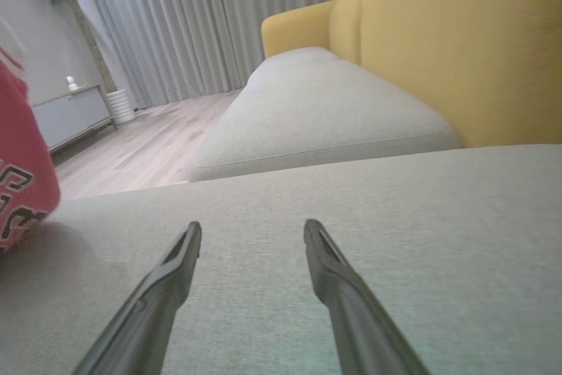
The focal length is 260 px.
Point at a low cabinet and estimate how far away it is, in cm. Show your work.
Location: (67, 114)
Edges: (65, 96), (81, 135)
Span in pixels = √((81 − 65)² + (135 − 96)²) = 42 px
Real span ≈ 35.4 cm
Depth = focal length × real span / span in pixels = 260 × 35.4 / 42 = 219.1 cm
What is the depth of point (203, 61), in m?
3.305
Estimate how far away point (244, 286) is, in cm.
18.9
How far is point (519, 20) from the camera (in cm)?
33.5
